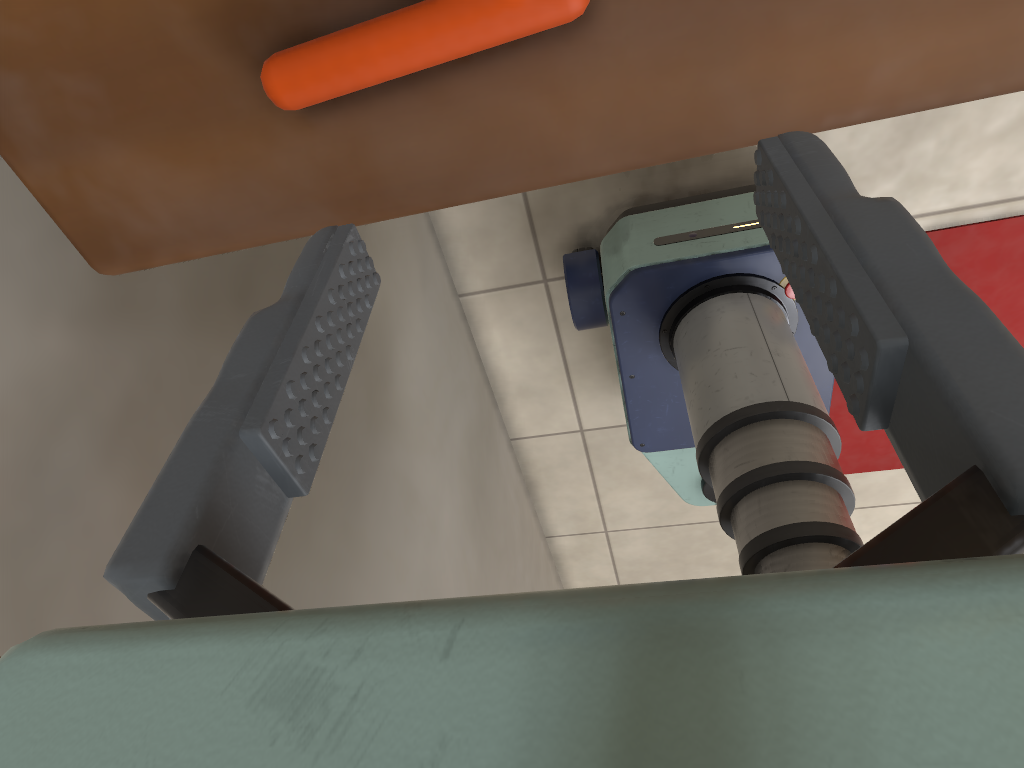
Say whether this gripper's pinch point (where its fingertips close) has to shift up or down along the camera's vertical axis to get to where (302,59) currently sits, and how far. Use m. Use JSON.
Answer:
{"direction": "up", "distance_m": 0.058}

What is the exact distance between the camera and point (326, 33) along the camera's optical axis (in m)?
0.188

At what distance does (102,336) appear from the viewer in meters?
0.380

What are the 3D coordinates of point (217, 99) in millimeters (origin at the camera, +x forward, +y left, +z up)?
(203, 95, 92)

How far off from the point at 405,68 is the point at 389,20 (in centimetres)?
1.2

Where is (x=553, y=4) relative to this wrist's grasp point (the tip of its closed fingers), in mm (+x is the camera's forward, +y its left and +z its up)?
(36, -3, 66)

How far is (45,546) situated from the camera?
326 mm

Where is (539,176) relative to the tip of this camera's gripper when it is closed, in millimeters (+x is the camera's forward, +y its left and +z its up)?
(86, -1, 37)

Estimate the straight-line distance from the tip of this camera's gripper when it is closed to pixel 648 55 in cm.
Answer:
9.2

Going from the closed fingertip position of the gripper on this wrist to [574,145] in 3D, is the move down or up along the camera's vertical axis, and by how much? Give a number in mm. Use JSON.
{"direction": "up", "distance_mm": 44}

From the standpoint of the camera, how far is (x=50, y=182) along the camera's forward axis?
0.740 ft

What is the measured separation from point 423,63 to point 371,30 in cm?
1.6

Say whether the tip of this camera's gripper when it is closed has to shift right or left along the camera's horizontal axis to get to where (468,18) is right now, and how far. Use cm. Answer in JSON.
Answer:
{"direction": "left", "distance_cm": 2.0}

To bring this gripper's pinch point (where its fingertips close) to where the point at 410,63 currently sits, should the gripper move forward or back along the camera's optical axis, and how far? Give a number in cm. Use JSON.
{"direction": "forward", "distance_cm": 4.8}

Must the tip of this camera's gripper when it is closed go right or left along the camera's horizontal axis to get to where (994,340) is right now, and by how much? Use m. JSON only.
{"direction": "right", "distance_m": 0.045}

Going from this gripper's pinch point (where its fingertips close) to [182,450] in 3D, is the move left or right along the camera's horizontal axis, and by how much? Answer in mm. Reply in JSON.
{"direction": "left", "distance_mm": 55}

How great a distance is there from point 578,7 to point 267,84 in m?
0.092

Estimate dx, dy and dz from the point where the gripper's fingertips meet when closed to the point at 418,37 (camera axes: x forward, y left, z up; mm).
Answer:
(43, 34, 61)

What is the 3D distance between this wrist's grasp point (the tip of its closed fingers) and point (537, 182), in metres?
0.095

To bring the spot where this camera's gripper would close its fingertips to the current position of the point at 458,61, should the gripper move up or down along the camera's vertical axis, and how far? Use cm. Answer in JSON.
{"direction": "up", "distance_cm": 6.4}
